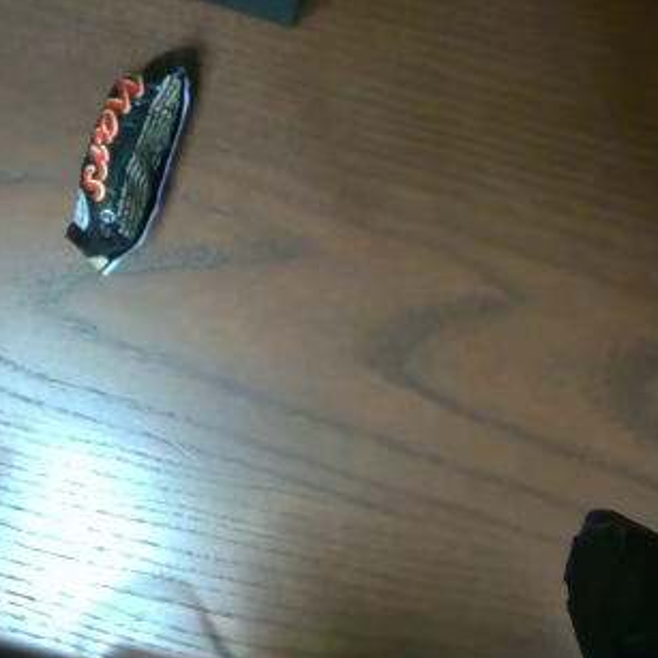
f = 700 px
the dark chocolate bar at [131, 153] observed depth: 0.249 metres
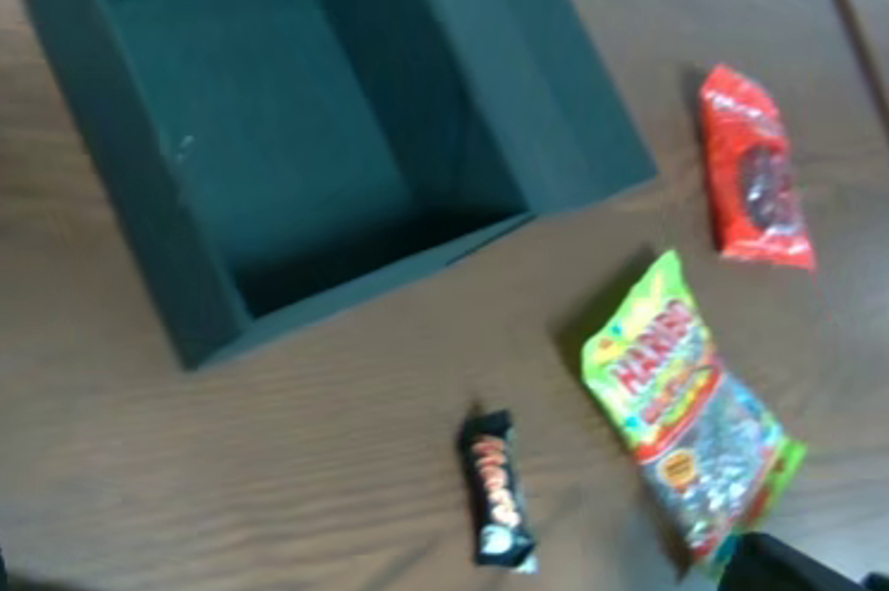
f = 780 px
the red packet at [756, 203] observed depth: 0.618 metres
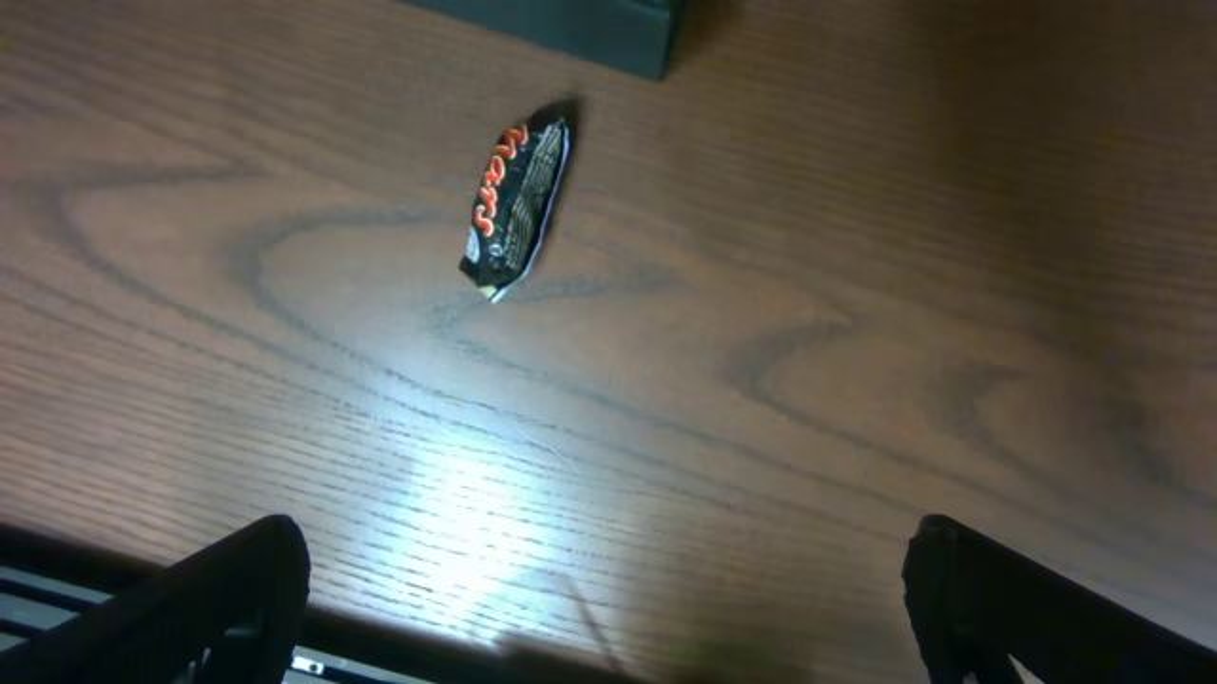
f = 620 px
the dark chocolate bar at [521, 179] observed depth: 0.248 metres
